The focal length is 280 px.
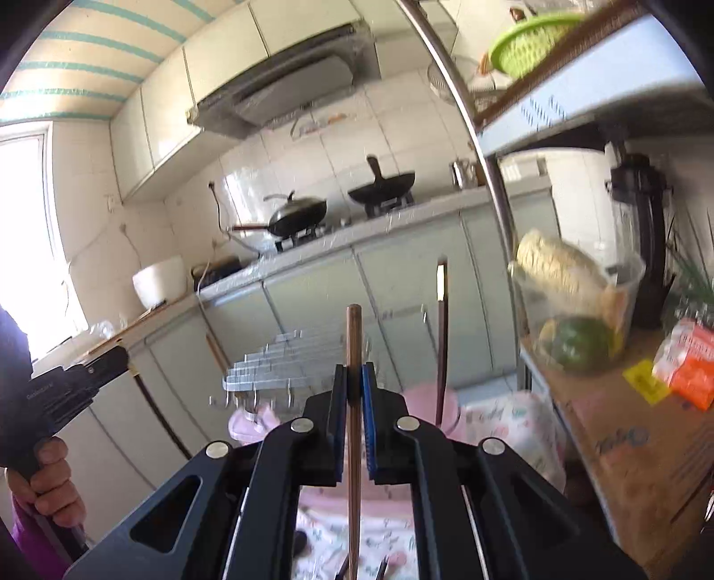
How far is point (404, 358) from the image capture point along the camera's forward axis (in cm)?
107.0

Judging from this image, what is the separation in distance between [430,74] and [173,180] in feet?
5.613

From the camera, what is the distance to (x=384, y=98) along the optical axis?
46.66 inches

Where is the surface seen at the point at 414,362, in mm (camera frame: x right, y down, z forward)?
(236, 235, 1071)

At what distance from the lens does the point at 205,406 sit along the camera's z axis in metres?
1.001

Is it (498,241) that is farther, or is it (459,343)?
(459,343)

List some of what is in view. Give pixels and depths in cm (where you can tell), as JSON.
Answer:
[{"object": "dark chopstick", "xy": [442, 339], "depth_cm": 22.4}, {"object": "flowery cloth", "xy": [513, 424], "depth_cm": 31.1}, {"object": "pink cup", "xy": [429, 402], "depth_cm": 23.2}, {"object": "wire rack", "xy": [286, 357]}, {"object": "brown chopstick", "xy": [354, 339]}]

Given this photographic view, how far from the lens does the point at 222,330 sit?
116.9 centimetres

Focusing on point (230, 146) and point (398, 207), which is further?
point (230, 146)

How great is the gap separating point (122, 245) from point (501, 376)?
2.158 metres

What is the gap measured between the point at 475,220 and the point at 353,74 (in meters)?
1.041

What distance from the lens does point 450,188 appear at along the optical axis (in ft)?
4.299

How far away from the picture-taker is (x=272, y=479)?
0.185 ft

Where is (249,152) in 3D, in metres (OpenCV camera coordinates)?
(-0.639, -0.914, 1.394)

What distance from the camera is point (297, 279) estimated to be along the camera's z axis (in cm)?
102.2

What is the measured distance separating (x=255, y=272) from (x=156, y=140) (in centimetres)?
107.3

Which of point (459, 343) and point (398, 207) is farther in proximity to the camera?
point (398, 207)

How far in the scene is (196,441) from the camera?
880mm
